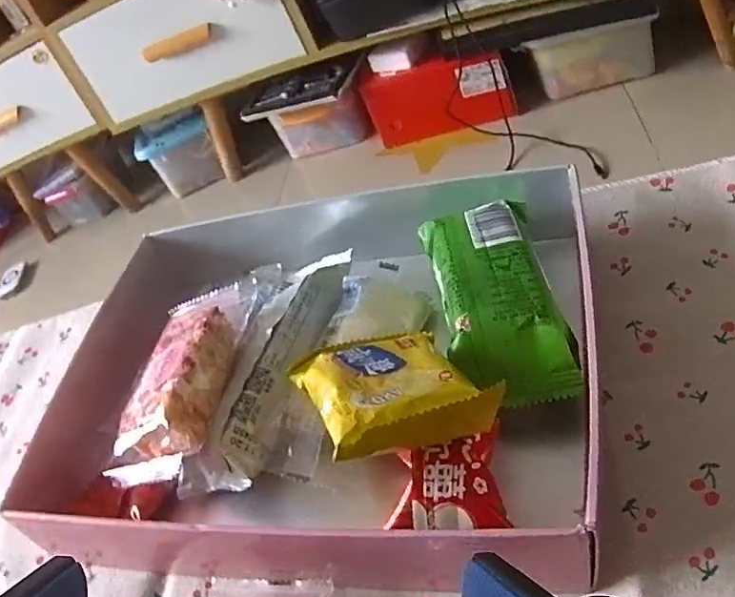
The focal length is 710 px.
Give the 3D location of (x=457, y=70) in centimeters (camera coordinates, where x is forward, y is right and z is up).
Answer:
(104.8, 14.2, 35.0)

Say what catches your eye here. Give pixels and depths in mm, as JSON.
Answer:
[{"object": "pink box", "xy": [332, 548], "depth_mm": 231}, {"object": "green pack", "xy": [503, 300], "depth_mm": 281}, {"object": "yellow pack", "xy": [384, 391], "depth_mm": 247}]

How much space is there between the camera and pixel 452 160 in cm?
106.1

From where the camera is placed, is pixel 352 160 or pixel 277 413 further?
pixel 352 160

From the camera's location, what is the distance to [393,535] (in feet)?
0.71

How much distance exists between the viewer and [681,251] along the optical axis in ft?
1.08

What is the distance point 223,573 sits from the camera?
0.27m

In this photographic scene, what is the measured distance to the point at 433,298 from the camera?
35.9cm

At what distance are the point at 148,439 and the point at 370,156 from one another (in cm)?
92.5

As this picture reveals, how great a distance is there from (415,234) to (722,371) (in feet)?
0.57

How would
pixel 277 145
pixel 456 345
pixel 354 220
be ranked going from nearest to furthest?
pixel 456 345
pixel 354 220
pixel 277 145

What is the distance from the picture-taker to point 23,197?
1.30 metres

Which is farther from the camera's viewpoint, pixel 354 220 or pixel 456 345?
pixel 354 220

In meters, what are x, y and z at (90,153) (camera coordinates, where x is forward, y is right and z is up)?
(1.238, -0.505, 0.282)

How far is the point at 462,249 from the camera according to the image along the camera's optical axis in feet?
1.02

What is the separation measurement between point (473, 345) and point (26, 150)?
1.17 m

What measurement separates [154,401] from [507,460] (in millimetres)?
148

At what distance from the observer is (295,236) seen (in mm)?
393
